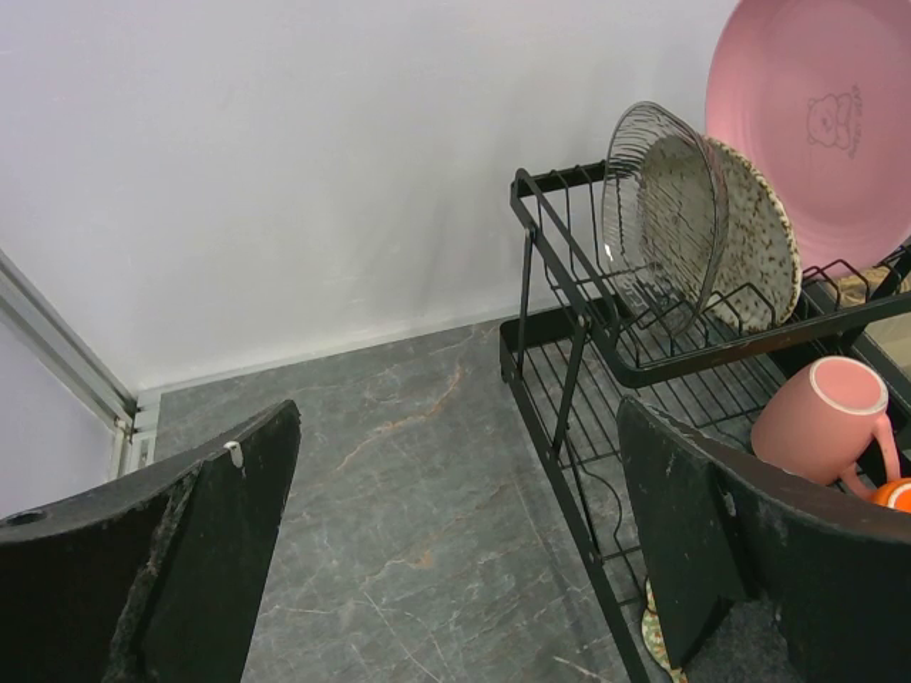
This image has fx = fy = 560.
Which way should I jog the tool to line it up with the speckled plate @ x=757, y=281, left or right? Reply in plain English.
For alignment with the speckled plate @ x=757, y=281, the direction of travel is right.
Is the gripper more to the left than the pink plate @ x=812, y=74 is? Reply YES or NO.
YES
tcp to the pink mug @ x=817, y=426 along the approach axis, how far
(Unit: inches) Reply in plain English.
The forward offset of the pink mug @ x=817, y=426 from the gripper's fingertips along the gripper's pointing direction is 6.0 inches.
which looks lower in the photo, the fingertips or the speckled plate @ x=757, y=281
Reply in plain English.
In the photo, the fingertips appear lower than the speckled plate @ x=757, y=281.
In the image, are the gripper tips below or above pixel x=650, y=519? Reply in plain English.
In the image, the gripper tips are above pixel x=650, y=519.
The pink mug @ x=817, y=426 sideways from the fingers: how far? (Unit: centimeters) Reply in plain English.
Lining my fingers up with the pink mug @ x=817, y=426 takes a sideways move of 28.8 centimeters to the right.
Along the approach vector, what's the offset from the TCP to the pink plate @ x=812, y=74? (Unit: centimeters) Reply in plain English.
Measured along the approach axis, the fingertips are short of the pink plate @ x=812, y=74 by 28.8 centimeters.
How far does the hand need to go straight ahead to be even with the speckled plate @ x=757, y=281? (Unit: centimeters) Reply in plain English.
The forward offset of the speckled plate @ x=757, y=281 from the gripper's fingertips along the gripper's pointing direction is 16.6 centimeters.
